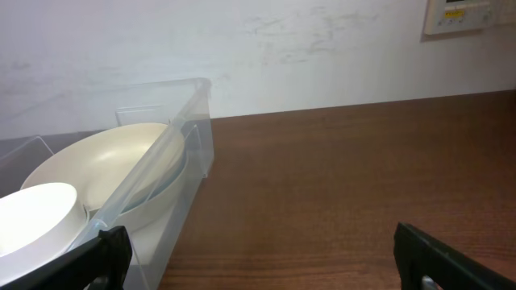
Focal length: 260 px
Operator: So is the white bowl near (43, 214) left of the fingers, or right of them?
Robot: It's left for the white bowl near (43, 214).
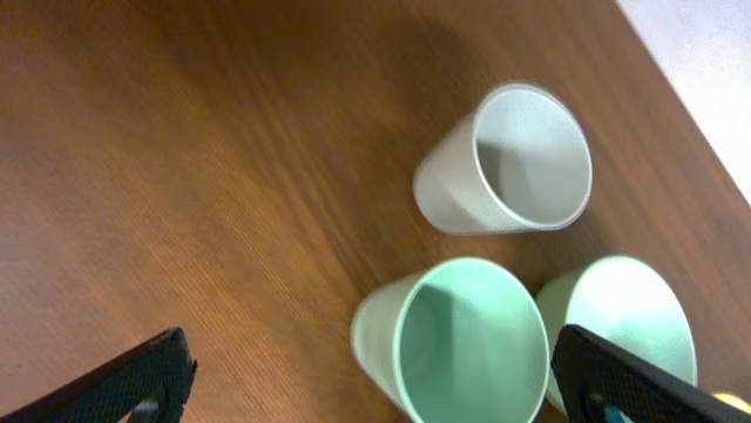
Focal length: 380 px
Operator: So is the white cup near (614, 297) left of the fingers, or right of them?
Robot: It's right for the white cup near (614, 297).
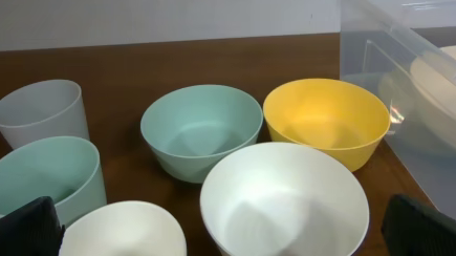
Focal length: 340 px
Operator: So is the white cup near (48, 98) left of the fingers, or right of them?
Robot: It's left for the white cup near (48, 98).
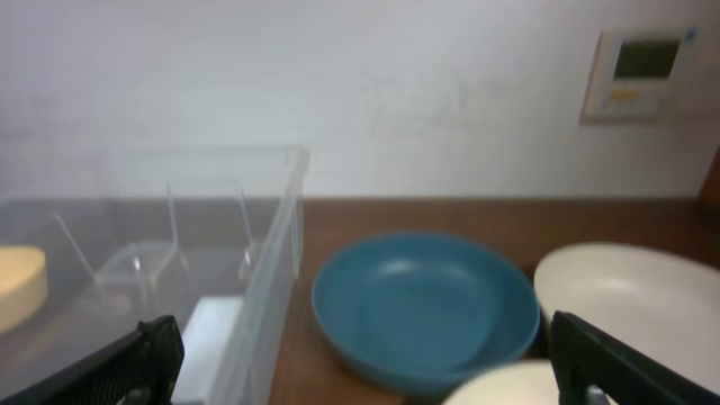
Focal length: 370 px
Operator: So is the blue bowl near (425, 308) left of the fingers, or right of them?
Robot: It's right for the blue bowl near (425, 308).
